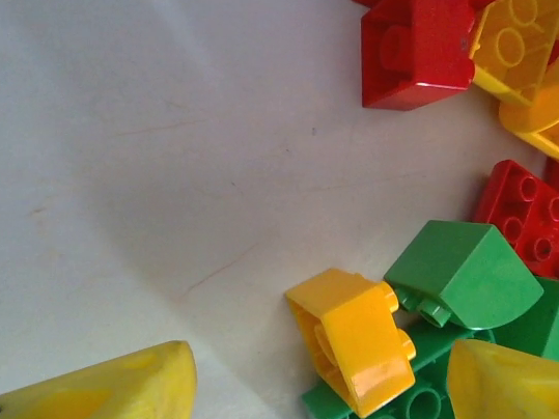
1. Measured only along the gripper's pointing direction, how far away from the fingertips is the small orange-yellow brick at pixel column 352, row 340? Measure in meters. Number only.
0.012
